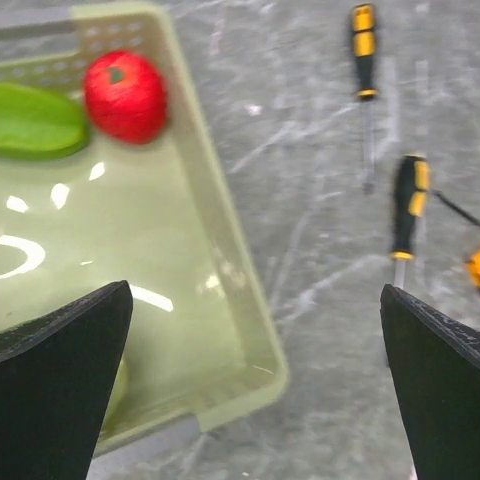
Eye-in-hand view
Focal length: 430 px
| range the pale green tray seen at (250,331) to the green fruit seen at (12,120) | 230 millimetres |
| the red fruit seen at (124,95) measured width | 58 millimetres |
